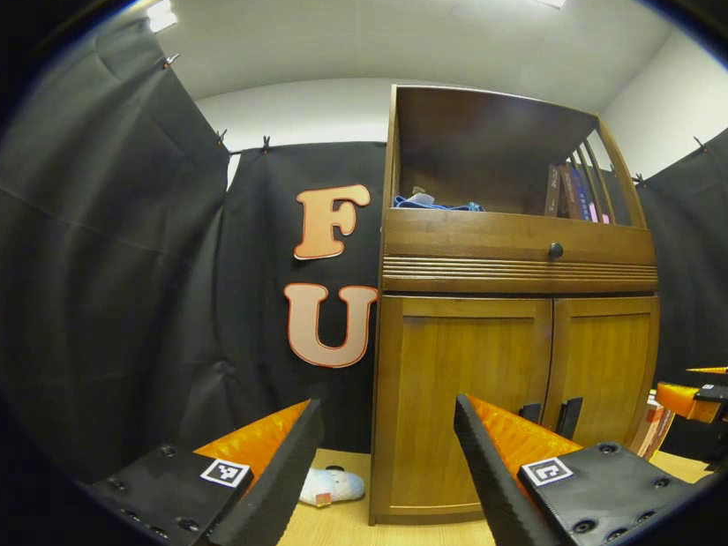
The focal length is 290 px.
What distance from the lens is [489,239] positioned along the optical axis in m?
0.405

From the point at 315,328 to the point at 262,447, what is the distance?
0.864 meters

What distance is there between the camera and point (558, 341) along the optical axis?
358 millimetres

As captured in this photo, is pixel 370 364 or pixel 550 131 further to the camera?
pixel 370 364

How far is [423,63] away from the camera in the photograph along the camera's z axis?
5.435 feet

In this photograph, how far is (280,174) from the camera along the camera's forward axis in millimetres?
1101

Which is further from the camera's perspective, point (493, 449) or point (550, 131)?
point (550, 131)

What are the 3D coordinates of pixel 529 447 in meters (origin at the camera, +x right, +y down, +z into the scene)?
(0.062, 0.078, 0.075)

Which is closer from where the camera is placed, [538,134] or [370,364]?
[538,134]

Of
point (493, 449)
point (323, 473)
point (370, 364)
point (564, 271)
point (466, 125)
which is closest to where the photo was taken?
point (493, 449)

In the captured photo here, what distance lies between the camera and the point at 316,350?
925 mm

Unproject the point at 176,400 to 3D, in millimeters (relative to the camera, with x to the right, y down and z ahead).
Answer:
(-589, 438, 646)

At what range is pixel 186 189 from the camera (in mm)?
797

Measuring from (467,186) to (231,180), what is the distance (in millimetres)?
975

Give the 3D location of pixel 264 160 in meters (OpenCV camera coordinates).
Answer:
(-0.463, -0.578, 1.137)

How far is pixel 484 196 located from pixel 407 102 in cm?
46.3

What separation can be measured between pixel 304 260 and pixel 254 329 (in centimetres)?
33.9

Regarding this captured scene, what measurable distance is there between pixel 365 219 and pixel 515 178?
0.561 meters

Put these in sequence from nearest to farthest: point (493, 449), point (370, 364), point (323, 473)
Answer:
point (493, 449) < point (323, 473) < point (370, 364)

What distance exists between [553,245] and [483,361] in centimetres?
23.4

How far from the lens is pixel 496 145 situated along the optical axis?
724mm

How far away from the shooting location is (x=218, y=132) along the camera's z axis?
978mm

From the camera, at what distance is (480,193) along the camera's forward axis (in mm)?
895
